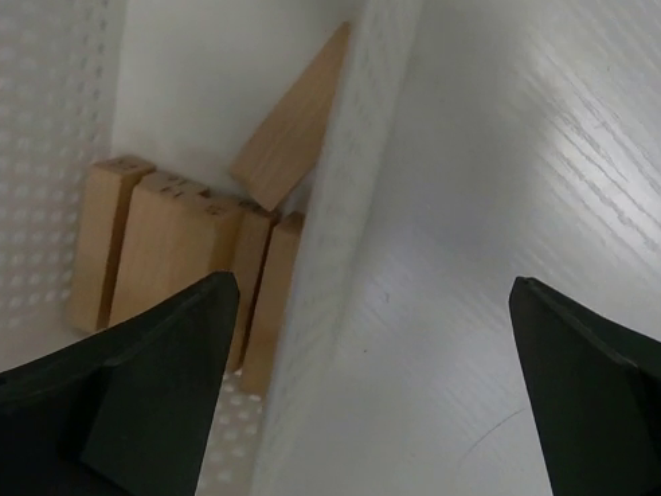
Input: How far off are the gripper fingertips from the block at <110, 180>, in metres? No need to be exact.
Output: About 0.13 m straight-line.
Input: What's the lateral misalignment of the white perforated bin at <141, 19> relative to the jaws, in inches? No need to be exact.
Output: Around 4 in left.
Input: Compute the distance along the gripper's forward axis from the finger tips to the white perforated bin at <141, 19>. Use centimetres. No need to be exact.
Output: About 12 cm.
